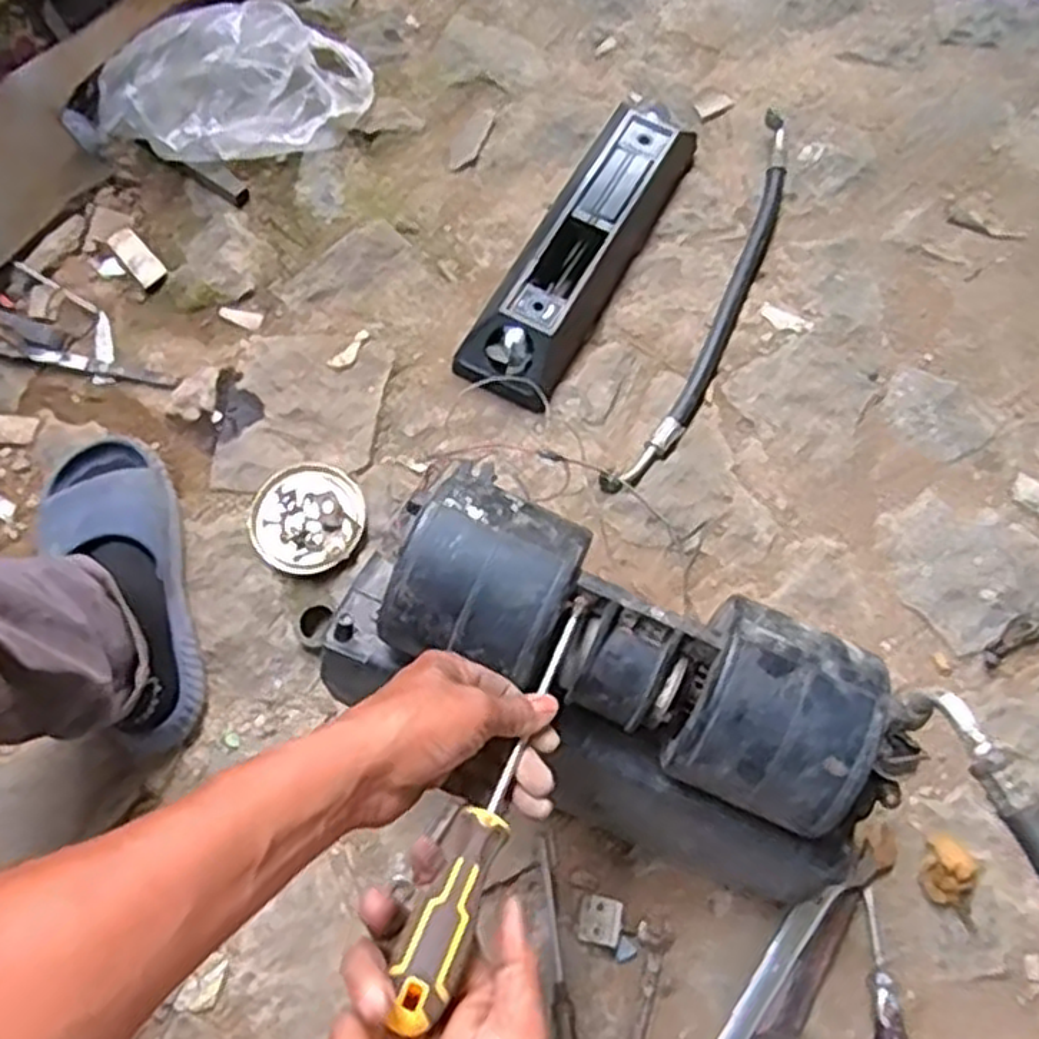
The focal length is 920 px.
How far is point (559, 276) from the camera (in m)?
0.936
